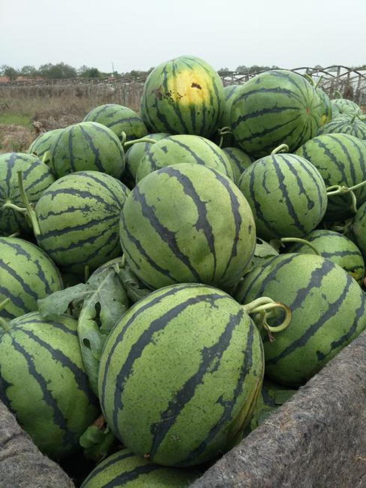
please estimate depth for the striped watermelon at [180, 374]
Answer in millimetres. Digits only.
901
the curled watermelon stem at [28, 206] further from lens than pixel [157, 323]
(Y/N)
Y
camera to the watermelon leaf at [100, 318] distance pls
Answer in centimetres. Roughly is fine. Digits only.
108
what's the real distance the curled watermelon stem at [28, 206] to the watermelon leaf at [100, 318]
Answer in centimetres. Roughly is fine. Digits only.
28
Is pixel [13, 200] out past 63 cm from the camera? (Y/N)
Y
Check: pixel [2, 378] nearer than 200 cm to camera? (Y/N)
Y
